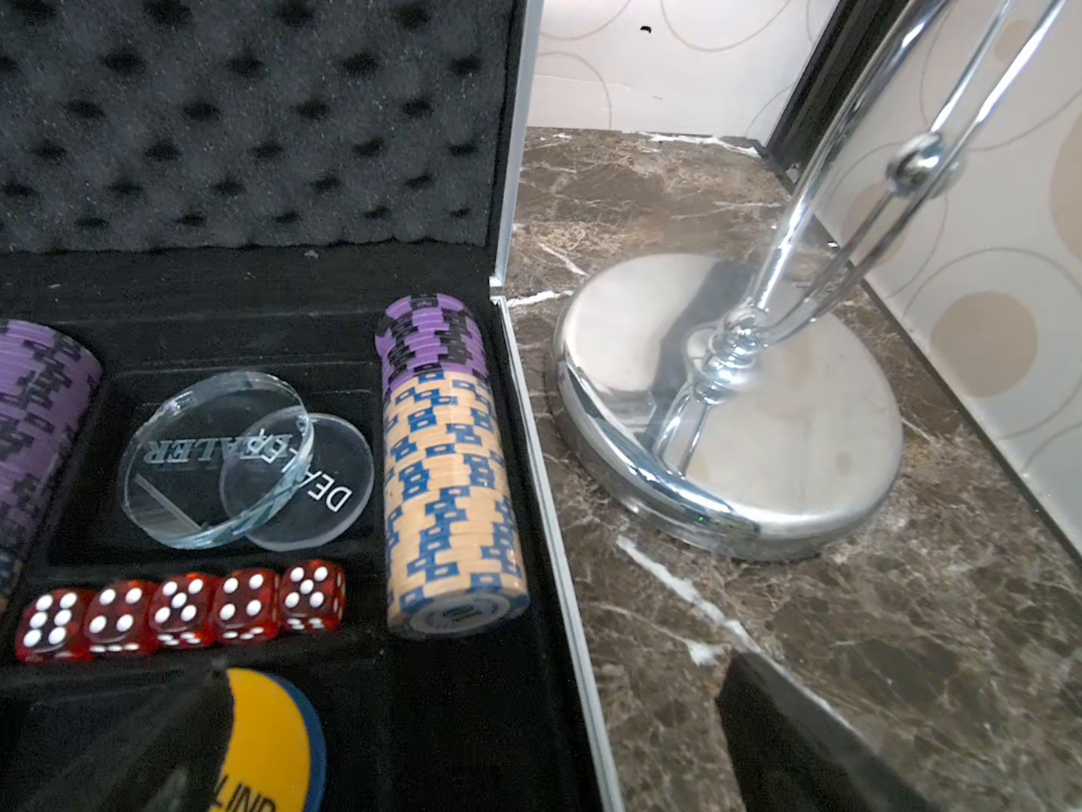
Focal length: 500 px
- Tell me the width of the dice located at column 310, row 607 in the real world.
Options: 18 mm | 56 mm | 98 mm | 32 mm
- 18 mm
